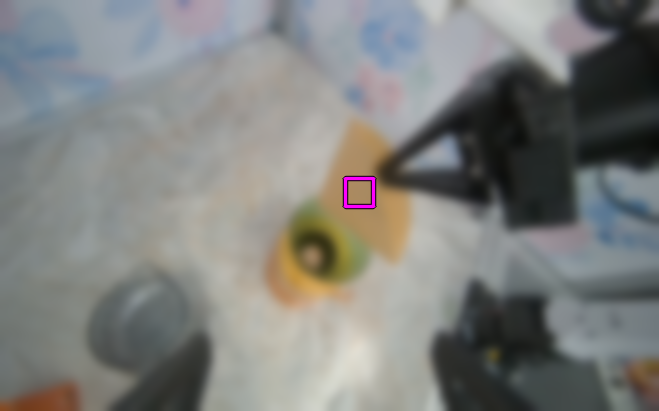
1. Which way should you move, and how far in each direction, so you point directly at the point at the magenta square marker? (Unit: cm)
3.3 right and 1.1 up
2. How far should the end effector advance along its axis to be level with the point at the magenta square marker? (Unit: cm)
12.3
